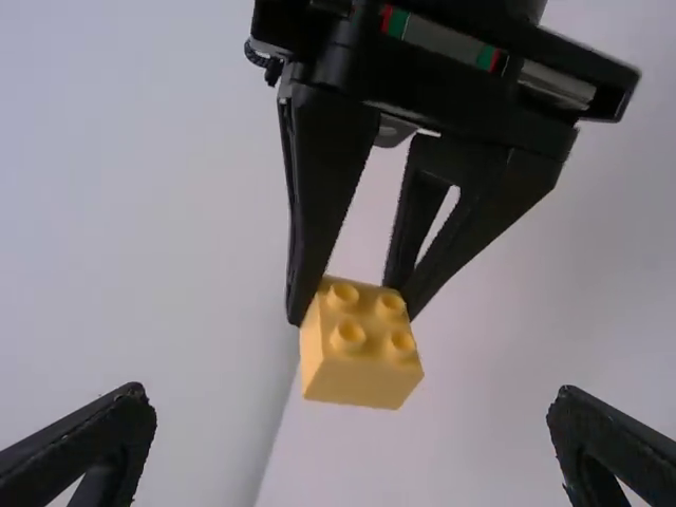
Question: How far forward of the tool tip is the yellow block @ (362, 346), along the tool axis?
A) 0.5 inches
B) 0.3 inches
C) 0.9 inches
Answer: C

